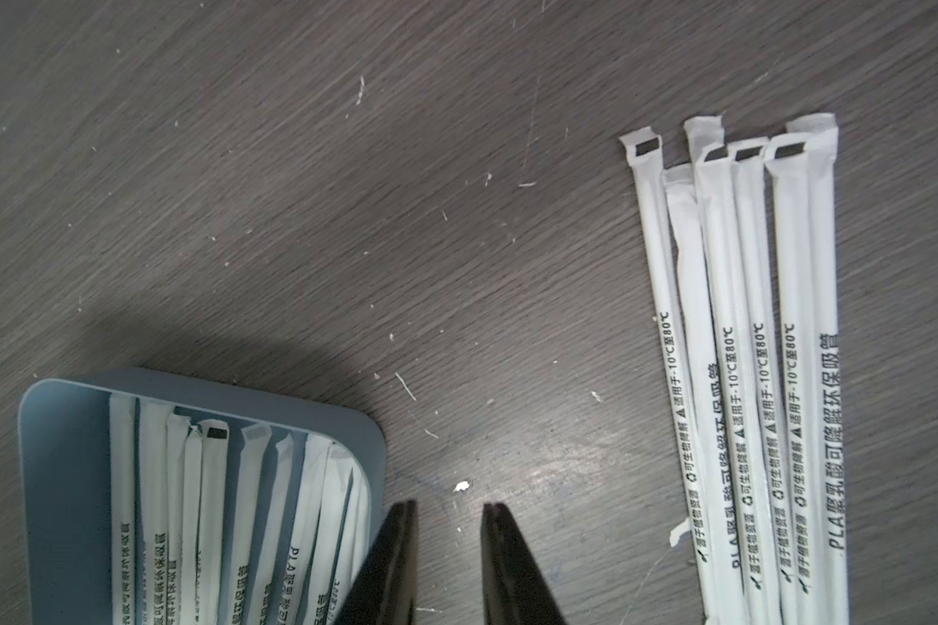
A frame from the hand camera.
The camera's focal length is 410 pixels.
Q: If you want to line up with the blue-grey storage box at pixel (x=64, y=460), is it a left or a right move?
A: Easy: left.
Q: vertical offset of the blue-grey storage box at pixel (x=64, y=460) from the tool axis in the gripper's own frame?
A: It's 8.7 cm down in the gripper's frame.
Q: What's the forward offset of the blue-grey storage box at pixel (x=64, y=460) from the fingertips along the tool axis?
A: 9.4 cm along the approach axis.
